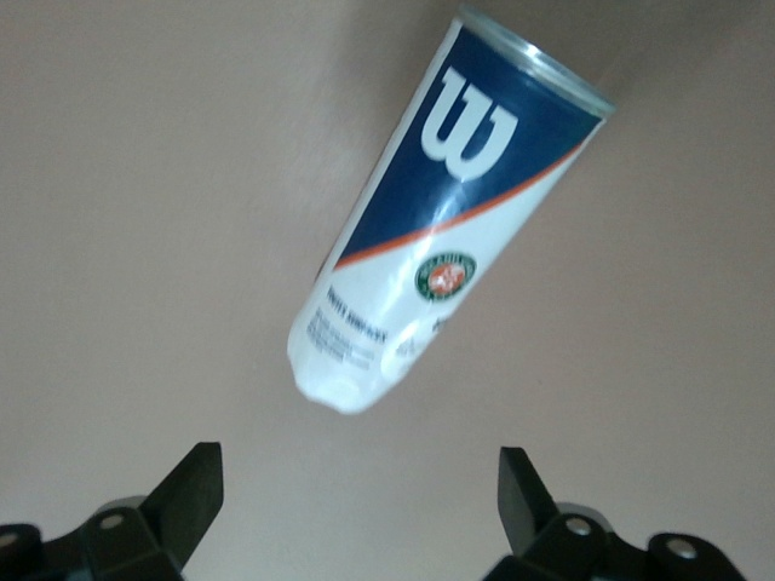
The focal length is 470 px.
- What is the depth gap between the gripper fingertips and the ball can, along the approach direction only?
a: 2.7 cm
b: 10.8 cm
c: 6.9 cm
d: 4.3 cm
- d
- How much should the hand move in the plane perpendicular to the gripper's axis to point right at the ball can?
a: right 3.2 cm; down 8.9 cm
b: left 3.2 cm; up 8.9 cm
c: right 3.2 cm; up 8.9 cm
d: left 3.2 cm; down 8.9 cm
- c
